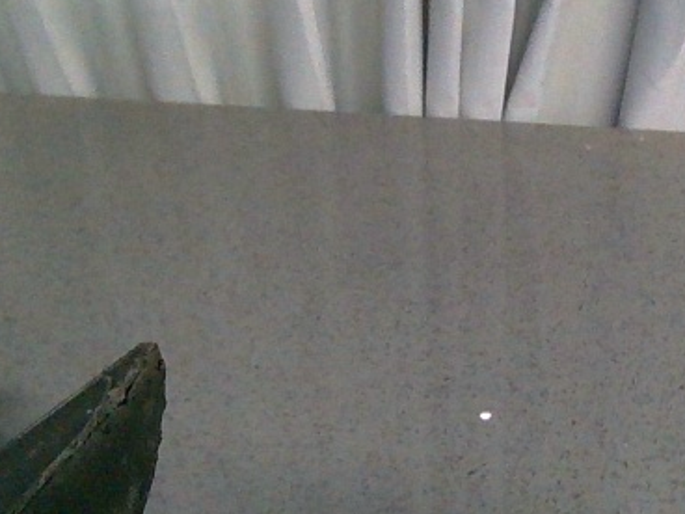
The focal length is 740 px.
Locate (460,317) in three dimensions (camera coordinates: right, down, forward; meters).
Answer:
(0.073, 0.037, 0.453)

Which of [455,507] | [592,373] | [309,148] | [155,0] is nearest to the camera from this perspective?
[455,507]

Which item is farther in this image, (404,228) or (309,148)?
(309,148)

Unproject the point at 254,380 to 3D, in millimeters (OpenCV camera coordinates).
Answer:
(-48, 68, 426)

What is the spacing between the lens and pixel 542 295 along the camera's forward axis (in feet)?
1.516

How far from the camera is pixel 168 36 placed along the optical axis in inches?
27.99

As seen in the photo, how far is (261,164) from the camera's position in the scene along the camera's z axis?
629mm

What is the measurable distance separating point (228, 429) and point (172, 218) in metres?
0.219

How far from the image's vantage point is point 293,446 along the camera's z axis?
1.270 ft

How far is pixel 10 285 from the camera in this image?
519 millimetres

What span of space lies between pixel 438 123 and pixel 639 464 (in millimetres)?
384

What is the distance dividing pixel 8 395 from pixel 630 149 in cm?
48.6

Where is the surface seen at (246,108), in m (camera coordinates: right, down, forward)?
(-0.092, -0.144, 0.720)

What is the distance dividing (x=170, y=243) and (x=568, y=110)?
364mm

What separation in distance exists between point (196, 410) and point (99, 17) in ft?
1.582

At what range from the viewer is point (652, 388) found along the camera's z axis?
0.394 m

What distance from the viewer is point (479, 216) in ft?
1.770

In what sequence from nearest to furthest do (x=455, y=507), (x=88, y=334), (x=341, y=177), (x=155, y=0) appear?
1. (x=455, y=507)
2. (x=88, y=334)
3. (x=341, y=177)
4. (x=155, y=0)

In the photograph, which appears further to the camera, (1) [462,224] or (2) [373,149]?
(2) [373,149]

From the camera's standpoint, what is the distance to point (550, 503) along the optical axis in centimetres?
34.5

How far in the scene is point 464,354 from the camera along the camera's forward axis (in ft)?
1.403

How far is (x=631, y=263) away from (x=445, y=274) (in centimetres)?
12.5

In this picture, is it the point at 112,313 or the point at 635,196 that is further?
the point at 635,196
